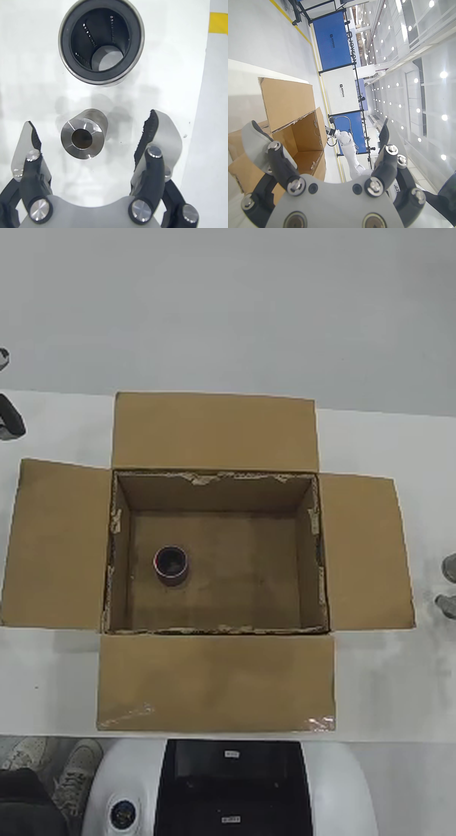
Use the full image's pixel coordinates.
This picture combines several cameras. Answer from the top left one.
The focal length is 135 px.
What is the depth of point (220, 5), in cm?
58.1
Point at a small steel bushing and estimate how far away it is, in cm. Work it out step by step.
Location: (84, 139)
Endpoints: (75, 116), (98, 153)
Size in pixels = √((98 − 75)² + (153 − 116)²) = 44 px
Real size ≈ 3.6 cm
Depth = focal length × real size ÷ size in pixels = 135 × 3.6 ÷ 44 = 11.0 cm
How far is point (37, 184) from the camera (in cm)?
7.2
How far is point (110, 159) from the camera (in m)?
0.166
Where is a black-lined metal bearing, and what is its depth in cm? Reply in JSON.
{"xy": [102, 40], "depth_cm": 12.2}
